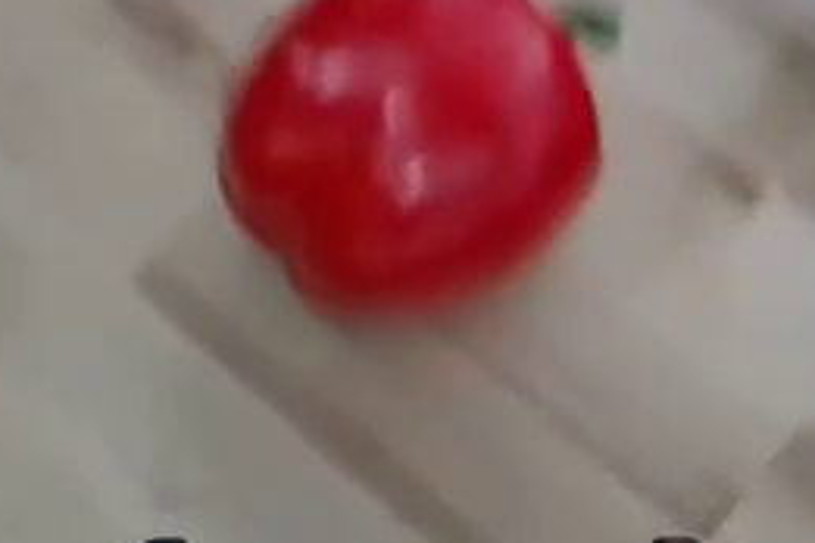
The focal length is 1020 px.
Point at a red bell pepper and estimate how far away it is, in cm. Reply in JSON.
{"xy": [410, 145], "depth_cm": 20.1}
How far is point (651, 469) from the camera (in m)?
0.254
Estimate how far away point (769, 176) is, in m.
0.270
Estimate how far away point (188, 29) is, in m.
0.279
